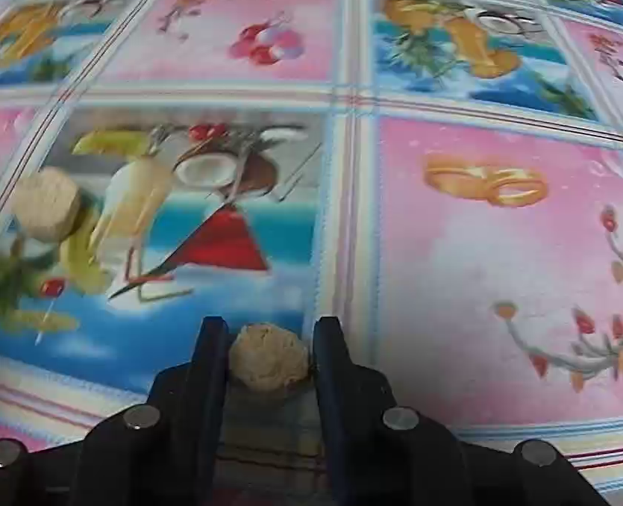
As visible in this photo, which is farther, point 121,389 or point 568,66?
point 568,66

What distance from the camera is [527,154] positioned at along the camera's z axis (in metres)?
0.182

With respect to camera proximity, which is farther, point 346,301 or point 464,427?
point 346,301

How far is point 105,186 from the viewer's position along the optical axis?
16.8 centimetres

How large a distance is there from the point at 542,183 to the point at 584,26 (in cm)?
19.9

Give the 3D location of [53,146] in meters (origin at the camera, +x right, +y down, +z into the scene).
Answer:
(-0.117, -0.047, 0.181)

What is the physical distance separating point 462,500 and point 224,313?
97 millimetres

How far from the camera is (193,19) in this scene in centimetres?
24.5

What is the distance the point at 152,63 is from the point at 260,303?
15.4cm

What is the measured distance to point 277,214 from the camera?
16.1 centimetres

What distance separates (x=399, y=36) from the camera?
0.235 metres

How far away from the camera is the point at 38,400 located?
119mm

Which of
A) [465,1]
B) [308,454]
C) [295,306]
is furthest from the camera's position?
[465,1]

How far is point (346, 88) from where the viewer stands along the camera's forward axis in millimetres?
203

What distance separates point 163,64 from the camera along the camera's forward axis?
21.6 centimetres

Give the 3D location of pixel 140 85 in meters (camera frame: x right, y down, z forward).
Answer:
(-0.084, -0.083, 0.206)

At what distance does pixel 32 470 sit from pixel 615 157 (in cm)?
24.5

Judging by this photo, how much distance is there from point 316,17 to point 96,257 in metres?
0.188

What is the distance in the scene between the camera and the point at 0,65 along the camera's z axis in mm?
227

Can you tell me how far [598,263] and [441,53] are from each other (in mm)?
141

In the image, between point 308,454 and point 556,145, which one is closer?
point 308,454

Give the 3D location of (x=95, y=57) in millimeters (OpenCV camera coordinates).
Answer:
(-122, -110, 224)

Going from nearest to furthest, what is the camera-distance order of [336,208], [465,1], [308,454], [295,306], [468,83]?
[308,454] → [295,306] → [336,208] → [468,83] → [465,1]
